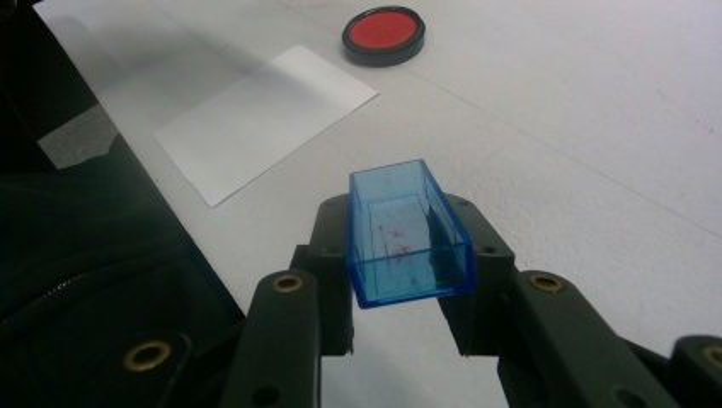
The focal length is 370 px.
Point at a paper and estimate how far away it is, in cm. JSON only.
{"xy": [247, 128], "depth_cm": 27.8}
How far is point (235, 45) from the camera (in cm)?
34.6
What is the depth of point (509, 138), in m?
0.239
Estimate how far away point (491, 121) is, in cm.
24.9
